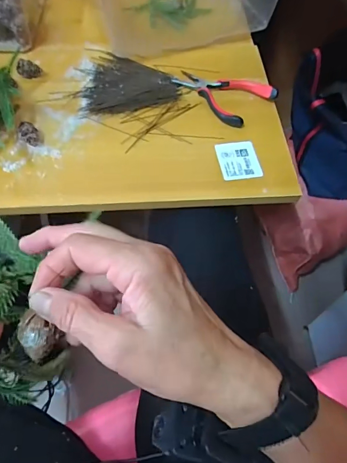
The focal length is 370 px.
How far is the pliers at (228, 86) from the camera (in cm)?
51.9
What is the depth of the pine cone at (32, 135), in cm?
45.9
